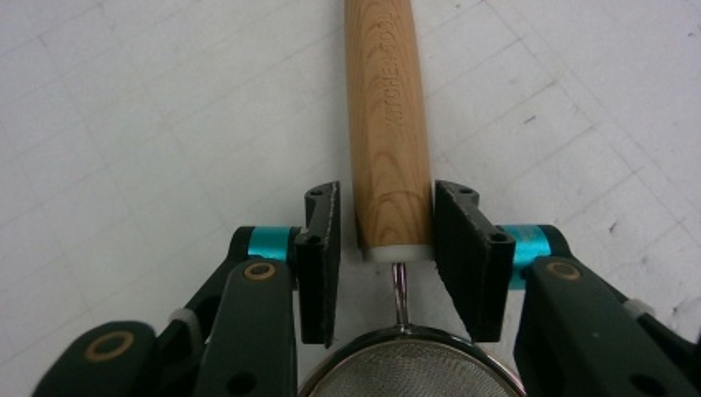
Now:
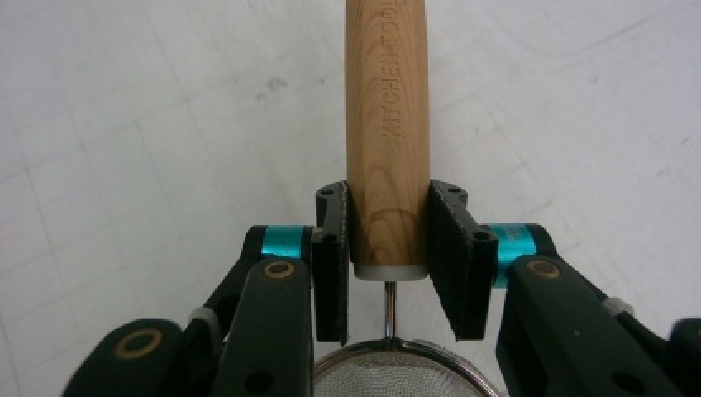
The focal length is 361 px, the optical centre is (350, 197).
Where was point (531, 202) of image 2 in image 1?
[538, 79]
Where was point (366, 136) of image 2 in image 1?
moved
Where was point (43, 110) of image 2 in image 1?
out of view
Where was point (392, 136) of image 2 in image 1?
moved
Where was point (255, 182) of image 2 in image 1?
[190, 91]
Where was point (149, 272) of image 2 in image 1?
[69, 210]
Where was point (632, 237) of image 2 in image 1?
[671, 108]
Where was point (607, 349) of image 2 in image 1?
on the gripper
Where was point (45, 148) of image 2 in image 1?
out of view
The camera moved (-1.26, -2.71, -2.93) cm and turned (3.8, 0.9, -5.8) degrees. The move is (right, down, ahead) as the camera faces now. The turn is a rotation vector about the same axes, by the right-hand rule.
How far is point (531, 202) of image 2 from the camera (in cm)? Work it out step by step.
Match in image 1: (538, 79)
Lens distortion: small
Without the rotation = (538, 79) rotated by (-3.8, -0.9, 5.8) degrees = (537, 124)
Parallax in y = 124 − 202 = -78 px
Pixels from centre = 124 − 197 = -73 px
Depth = (focal length × move down − pixels from centre × move ahead) / parallax = (361 × (-2.71) − (-73) × (-2.93)) / (-78) = (-978.31 − 213.89) / (-78) = -1192.2 / (-78) = 15.3 cm
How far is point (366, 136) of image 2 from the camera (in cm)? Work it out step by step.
Match in image 1: it moved, so can't triangulate
Depth by eye ≈ 9.6 cm
